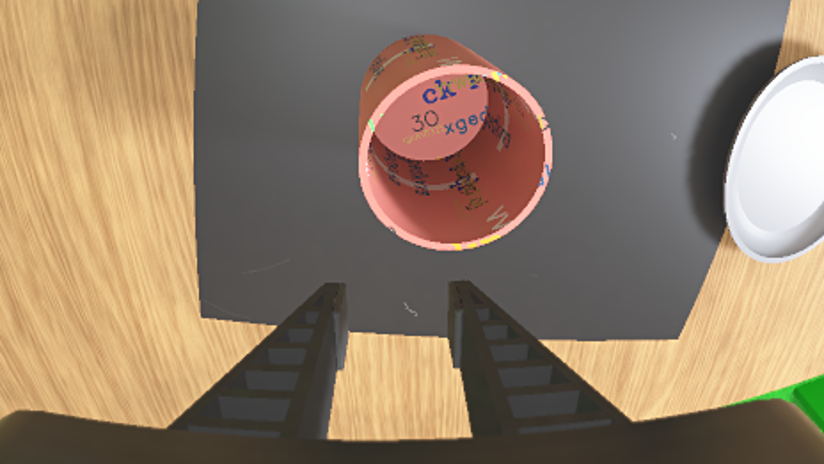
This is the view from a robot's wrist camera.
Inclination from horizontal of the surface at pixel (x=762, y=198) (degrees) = 0°
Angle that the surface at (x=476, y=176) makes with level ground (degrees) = 89°
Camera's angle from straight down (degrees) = 29°
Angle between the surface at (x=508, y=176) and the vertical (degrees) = 1°
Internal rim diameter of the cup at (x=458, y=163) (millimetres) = 60 mm
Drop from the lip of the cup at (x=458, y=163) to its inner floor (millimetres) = 80 mm
